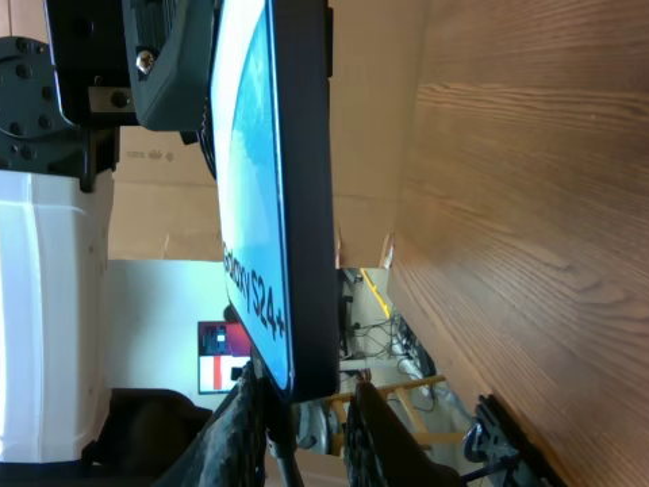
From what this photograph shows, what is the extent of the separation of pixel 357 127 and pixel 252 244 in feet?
2.553

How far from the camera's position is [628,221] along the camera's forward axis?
0.373 m

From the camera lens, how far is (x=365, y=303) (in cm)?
355.6

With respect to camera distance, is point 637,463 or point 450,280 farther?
point 450,280

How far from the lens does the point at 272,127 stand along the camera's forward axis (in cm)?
6.1

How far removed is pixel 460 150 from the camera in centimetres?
64.9

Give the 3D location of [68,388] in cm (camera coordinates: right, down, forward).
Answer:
(-15.7, 8.9, 26.4)

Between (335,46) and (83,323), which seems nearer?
(83,323)

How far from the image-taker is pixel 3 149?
215mm

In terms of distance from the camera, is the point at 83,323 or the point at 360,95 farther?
the point at 360,95

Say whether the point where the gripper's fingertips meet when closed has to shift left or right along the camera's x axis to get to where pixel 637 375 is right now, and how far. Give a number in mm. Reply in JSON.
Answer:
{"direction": "right", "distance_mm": 258}

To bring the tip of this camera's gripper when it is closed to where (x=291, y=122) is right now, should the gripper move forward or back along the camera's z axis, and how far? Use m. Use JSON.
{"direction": "back", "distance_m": 0.035}

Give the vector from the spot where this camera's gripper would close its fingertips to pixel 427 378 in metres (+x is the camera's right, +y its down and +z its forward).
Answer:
(0.582, 0.720, 2.381)

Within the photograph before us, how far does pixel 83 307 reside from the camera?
25.7cm

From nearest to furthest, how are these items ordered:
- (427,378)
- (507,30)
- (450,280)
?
1. (507,30)
2. (450,280)
3. (427,378)

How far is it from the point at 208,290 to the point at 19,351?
134.43 inches

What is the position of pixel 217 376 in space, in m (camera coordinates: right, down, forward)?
(-0.697, 0.863, 2.835)

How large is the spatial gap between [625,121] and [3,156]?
0.453 meters

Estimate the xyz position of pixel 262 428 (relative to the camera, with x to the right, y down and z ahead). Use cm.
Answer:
(-1.1, 3.3, 7.7)

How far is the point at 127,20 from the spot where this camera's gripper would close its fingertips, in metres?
0.122

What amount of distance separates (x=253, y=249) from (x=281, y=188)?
21mm

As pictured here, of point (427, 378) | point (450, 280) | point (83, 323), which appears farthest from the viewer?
point (427, 378)

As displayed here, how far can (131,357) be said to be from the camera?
11.788 ft

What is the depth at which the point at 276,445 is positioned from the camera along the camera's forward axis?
3.60 inches

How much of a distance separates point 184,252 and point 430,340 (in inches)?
18.67

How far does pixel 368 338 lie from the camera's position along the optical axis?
3462 millimetres

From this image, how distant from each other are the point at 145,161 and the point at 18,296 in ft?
1.902
